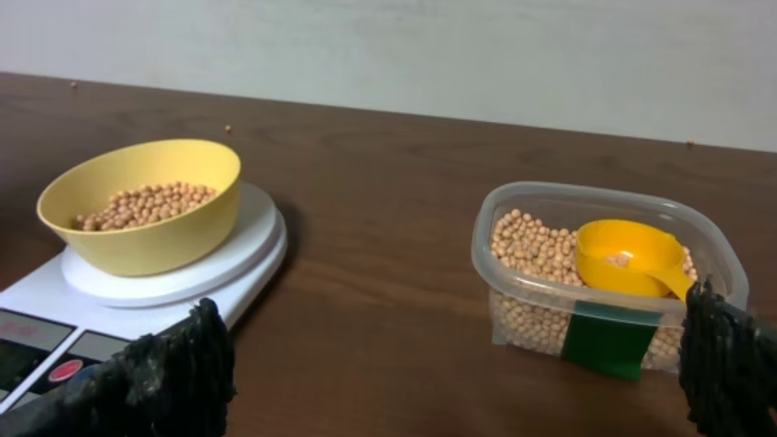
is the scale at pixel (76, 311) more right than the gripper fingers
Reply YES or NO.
NO.
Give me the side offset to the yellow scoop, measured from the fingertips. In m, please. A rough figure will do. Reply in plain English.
About 0.12 meters to the right, I think.
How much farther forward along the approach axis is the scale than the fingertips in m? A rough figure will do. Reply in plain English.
That'd be 0.16 meters.
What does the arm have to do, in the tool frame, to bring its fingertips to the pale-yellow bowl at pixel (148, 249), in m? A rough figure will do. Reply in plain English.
It's 0.18 meters to the left, 0.08 meters down and 0.16 meters forward in the gripper's frame.
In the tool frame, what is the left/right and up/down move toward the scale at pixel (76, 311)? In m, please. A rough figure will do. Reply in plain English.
In the gripper frame, pointing the fingers straight at the scale at pixel (76, 311) calls for a shift of 0.24 meters to the left and 0.12 meters down.
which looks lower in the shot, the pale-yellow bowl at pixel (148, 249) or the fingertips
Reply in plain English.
The fingertips are lower in the shot.
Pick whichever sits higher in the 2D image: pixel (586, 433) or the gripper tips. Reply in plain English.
In the 2D image, the gripper tips appear higher than pixel (586, 433).
